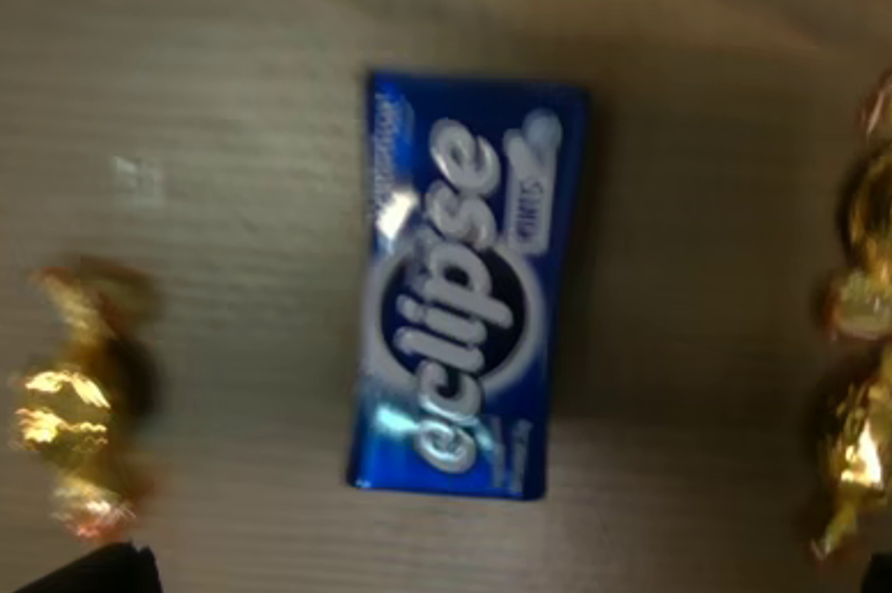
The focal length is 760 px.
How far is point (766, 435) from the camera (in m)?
0.168
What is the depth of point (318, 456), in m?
0.166
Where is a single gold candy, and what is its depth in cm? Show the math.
Location: (81, 405)
Edges: (73, 530), (93, 259)
Span in the image = sqrt((93 - 73)**2 + (530 - 259)**2) = 272 px
Actual span ~ 5.8 cm
Distance = focal length * actual span / span in the image = 760 * 5.8 / 272 = 16.2 cm
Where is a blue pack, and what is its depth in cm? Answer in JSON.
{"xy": [470, 313], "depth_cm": 13.4}
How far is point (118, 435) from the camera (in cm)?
15.6
